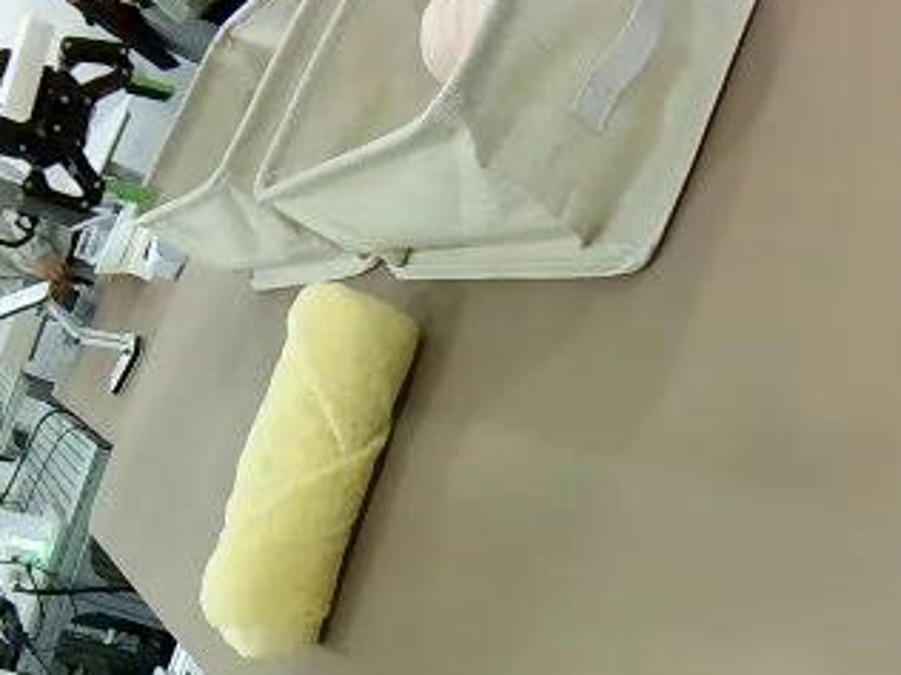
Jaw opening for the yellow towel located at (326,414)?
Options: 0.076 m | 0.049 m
0.076 m
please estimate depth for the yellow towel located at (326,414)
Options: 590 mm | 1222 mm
590 mm
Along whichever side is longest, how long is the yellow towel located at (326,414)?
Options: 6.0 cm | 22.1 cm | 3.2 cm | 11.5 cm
22.1 cm
